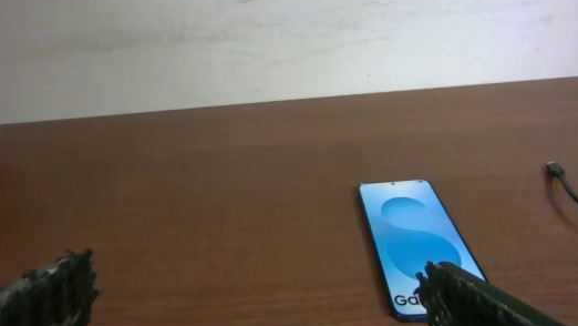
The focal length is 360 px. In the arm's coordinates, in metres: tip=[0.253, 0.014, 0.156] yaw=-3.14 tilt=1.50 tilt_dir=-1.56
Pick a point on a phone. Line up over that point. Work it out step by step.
Phone: at (415, 234)
Going straight down, the gripper lands: below the picture
Error right in the picture ≈ 0.115 m
Error up in the picture ≈ 0.174 m
Picture right, in the arm's axes = (cos(yaw), sin(yaw)) = (cos(-3.14), sin(-3.14)) = (-1.000, -0.002)
Picture up, in the arm's axes = (-sin(yaw), cos(yaw)) = (0.002, -1.000)
Move = error right × picture right + error up × picture up = 0.115 × (-1.000, -0.002) + 0.174 × (0.002, -1.000) = (-0.115, -0.174) m
New position = tip + move = (0.253, 0.014) + (-0.115, -0.174) = (0.138, -0.160) m
Distance to move = √((-0.115)² + (-0.174)²) = 0.209 m
Already lined up (within 0.02 m)? 0.209 ≥ 0.02, so no
